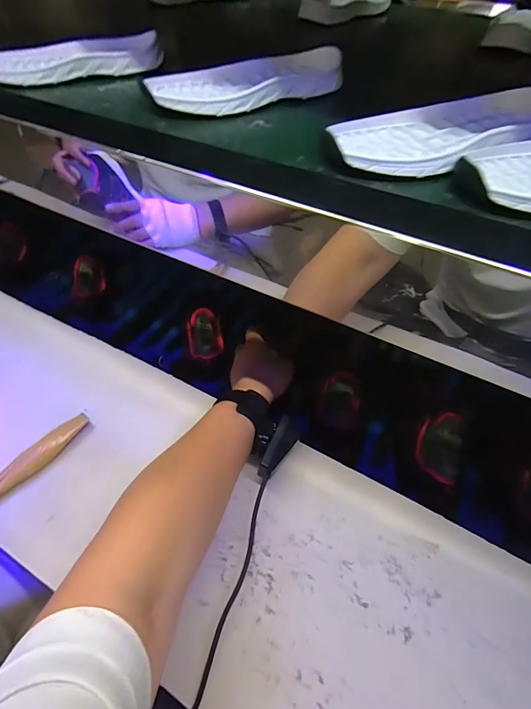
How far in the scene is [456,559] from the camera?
1.255 ft

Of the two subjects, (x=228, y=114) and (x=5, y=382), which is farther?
(x=5, y=382)

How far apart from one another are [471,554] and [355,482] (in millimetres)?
135

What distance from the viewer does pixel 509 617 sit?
0.356 metres

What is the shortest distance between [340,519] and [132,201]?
1.906 feet

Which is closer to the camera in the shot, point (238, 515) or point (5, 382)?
point (238, 515)

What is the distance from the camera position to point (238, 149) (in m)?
0.300

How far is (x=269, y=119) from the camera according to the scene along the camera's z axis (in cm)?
33.5

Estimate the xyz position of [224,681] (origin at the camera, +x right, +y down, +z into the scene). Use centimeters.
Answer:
(-3.6, 29.0, 32.4)

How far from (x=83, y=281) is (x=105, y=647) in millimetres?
579

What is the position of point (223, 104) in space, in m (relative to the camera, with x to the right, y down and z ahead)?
(-0.038, -0.226, 0.329)

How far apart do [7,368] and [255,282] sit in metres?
0.429

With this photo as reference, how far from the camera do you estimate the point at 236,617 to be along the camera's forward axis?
1.151 ft

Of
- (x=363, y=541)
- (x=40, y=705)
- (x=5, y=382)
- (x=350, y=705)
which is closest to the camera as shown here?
(x=40, y=705)

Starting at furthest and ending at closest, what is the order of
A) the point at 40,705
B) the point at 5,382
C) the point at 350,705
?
1. the point at 5,382
2. the point at 350,705
3. the point at 40,705

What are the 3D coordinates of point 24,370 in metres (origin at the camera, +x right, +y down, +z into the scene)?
(-0.366, 0.024, 0.554)

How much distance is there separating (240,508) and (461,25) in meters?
0.924

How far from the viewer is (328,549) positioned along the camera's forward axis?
1.282 feet

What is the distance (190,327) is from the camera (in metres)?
0.587

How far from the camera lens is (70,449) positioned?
452 millimetres

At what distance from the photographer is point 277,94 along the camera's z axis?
346 mm

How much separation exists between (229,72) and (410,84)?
58.7 centimetres

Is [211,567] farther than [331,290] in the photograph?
No
